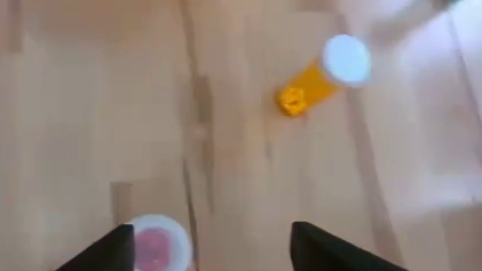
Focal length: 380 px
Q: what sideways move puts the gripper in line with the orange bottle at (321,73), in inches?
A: 2.3 to the right
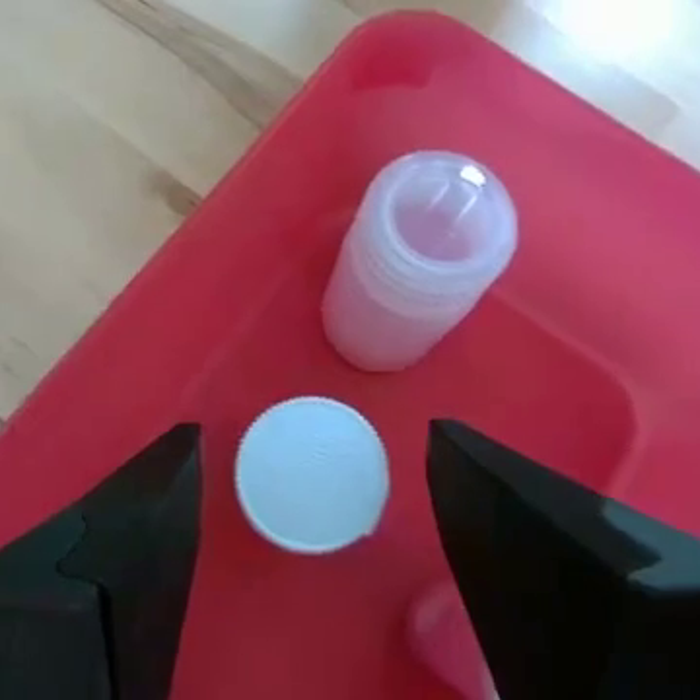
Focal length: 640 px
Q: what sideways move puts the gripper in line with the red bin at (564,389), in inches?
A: 2.7 to the right
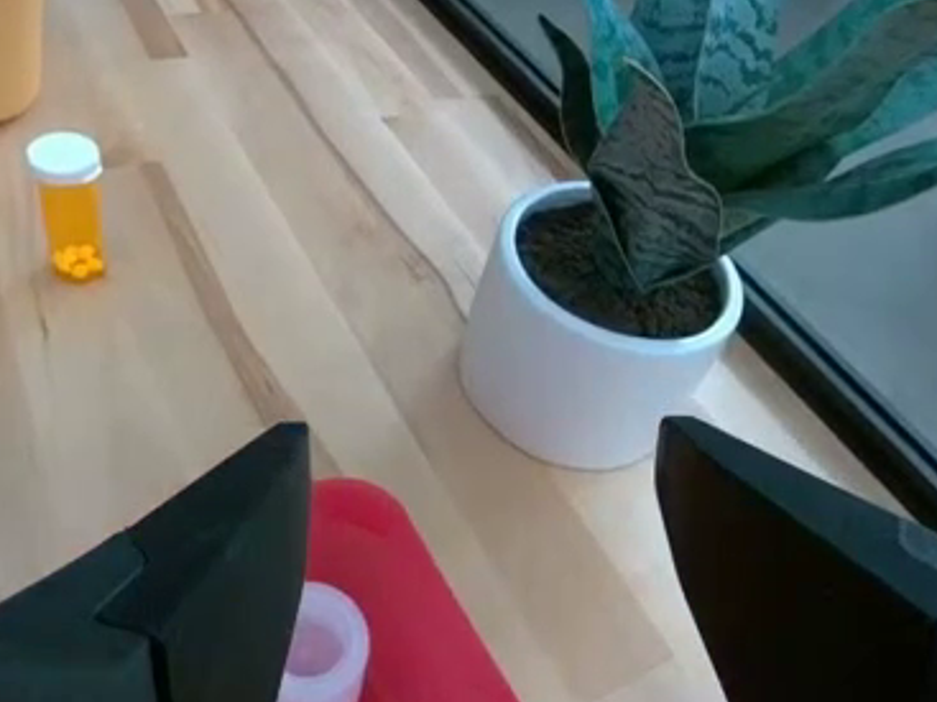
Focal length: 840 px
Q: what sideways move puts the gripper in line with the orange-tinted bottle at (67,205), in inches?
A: 6.0 to the left
